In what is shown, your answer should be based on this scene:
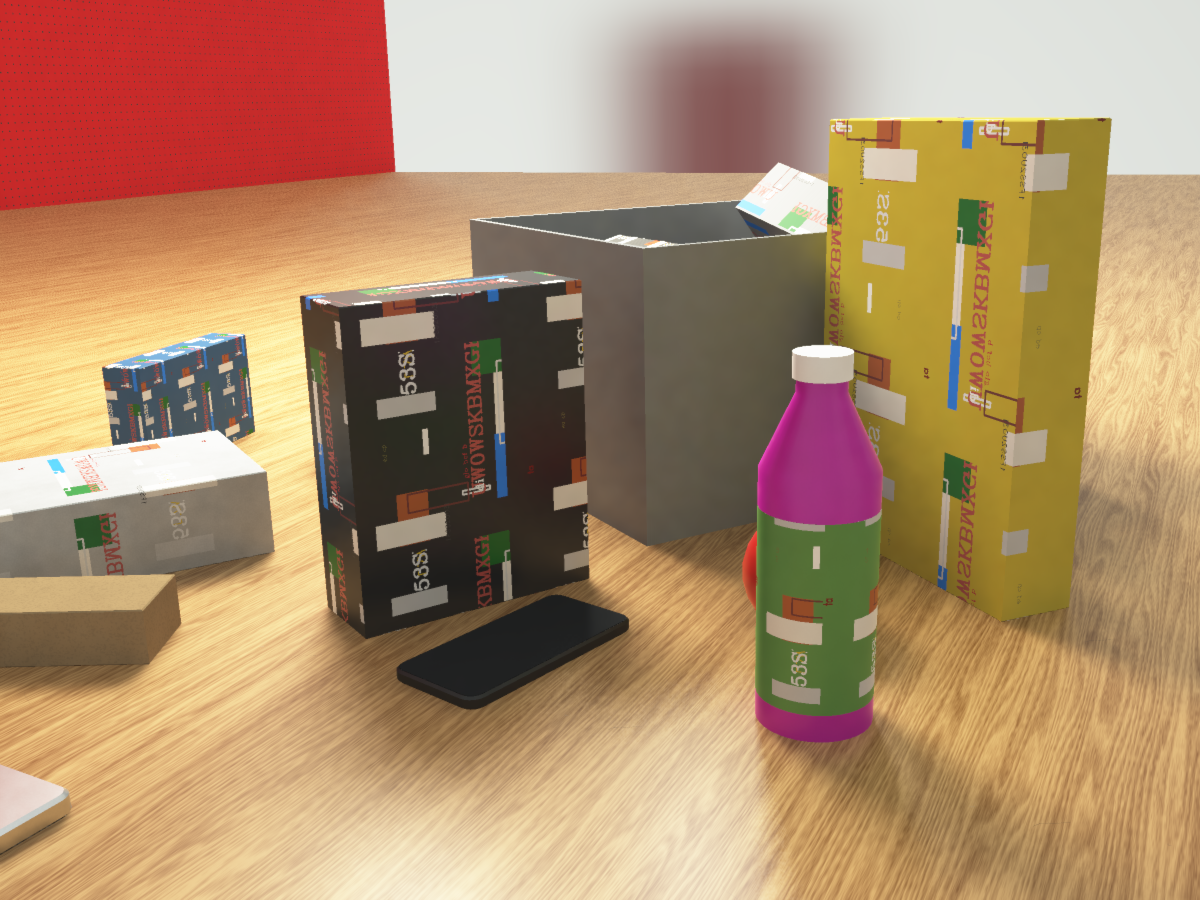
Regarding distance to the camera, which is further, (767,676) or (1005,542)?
(1005,542)

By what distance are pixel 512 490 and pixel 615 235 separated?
1.468 ft

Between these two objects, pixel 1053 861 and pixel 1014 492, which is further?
pixel 1014 492

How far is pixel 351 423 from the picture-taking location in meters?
0.72

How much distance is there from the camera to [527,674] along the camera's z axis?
0.69 m

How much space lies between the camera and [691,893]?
1.668ft

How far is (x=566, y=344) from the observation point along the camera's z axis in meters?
0.80

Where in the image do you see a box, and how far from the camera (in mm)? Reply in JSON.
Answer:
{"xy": [181, 391], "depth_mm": 1137}

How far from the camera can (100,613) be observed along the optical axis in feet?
2.37

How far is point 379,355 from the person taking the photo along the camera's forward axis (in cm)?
72.3

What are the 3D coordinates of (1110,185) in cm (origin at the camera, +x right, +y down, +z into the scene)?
(179.4, -93.0, 429.0)

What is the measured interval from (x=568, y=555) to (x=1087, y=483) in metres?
0.48

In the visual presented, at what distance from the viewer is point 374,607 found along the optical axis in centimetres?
75.7

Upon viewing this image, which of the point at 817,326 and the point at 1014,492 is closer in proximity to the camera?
the point at 1014,492

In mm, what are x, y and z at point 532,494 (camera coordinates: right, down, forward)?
(-45, 29, 805)

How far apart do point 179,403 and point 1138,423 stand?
928 mm

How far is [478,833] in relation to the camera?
1.817 ft

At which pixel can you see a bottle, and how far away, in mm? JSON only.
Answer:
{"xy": [818, 559], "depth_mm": 598}

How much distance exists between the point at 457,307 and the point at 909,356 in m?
0.30
